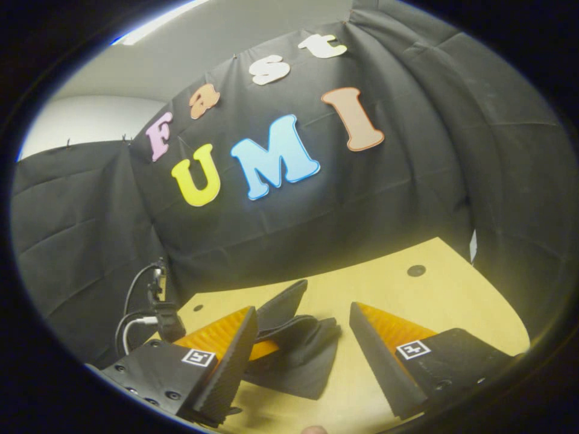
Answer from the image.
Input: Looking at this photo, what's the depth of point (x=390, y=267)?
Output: It's 50.7 centimeters away.
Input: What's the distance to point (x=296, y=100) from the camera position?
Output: Around 64.9 centimeters.
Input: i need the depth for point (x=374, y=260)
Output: The camera is 58.8 centimeters from point (x=374, y=260).
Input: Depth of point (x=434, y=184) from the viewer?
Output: Somewhere near 56.9 centimeters.
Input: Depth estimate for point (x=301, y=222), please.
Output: It's roughly 75.6 centimeters from the lens.
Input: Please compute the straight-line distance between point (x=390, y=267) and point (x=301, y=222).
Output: The distance is about 38.8 centimeters.
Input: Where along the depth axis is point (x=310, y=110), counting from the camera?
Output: About 64.4 centimeters from the camera.
